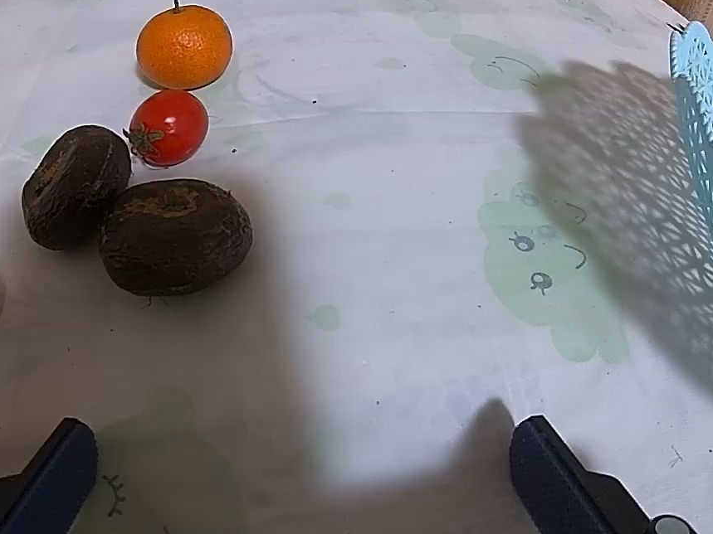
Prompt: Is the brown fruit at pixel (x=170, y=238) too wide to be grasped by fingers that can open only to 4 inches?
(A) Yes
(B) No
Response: (B)

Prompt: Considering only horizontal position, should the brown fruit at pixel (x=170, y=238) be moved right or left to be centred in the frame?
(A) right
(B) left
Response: (A)

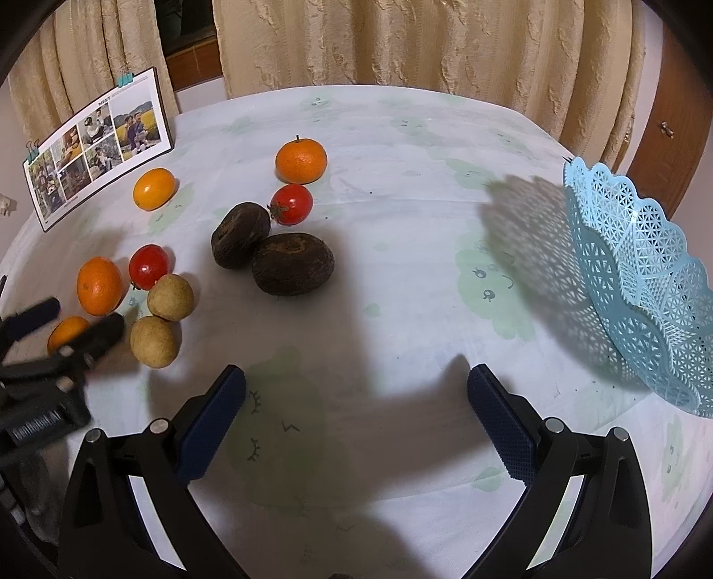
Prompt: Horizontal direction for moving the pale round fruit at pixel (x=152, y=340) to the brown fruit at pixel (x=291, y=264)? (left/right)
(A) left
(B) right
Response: (B)

